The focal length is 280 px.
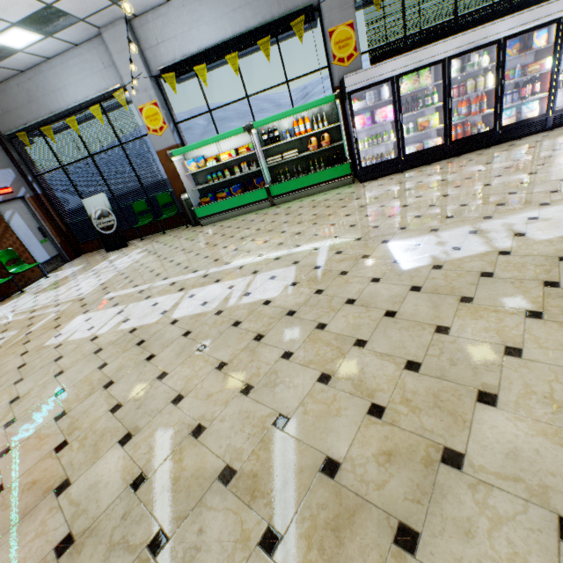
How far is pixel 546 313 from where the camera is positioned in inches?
79.7

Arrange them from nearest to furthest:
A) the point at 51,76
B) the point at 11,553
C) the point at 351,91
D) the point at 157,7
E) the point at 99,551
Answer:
1. the point at 99,551
2. the point at 11,553
3. the point at 351,91
4. the point at 157,7
5. the point at 51,76

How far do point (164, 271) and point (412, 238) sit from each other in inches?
175

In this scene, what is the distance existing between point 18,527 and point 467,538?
2573mm

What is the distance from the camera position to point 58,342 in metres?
4.09

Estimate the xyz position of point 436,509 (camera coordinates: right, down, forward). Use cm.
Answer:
(70, 103, 128)

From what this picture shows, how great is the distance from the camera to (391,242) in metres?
3.74

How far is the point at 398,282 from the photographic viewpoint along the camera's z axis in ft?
9.50

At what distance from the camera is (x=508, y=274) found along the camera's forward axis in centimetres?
251

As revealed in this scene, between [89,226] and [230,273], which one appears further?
[89,226]

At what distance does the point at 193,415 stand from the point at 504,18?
8482 millimetres

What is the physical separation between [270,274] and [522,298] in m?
2.73

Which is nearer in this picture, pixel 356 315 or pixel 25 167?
pixel 356 315

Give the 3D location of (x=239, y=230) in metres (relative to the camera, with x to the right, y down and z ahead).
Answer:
(-0.98, -1.21, 6.62)

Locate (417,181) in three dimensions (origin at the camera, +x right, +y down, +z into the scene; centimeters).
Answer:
(280, -206, 580)

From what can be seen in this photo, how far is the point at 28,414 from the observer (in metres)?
2.79

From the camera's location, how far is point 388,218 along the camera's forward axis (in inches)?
177

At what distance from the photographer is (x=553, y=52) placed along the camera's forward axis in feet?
18.3

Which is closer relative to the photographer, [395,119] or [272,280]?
[272,280]

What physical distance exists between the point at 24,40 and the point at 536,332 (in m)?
10.2

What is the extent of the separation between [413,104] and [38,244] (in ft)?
36.6

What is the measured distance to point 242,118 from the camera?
258 ft

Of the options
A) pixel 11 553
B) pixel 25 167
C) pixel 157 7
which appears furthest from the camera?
pixel 25 167
